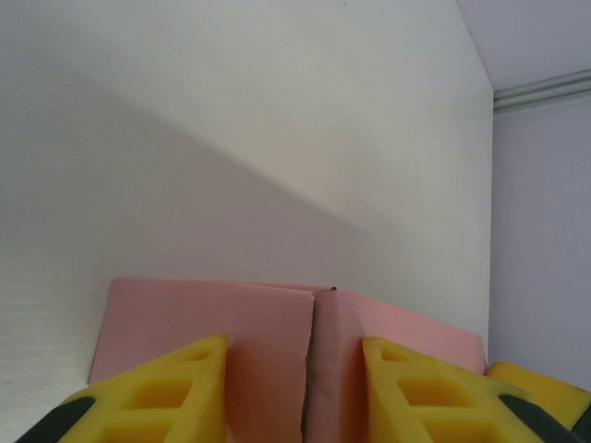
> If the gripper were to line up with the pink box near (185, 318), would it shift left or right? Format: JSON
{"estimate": "left"}
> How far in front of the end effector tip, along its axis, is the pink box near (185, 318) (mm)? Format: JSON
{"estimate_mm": 14}
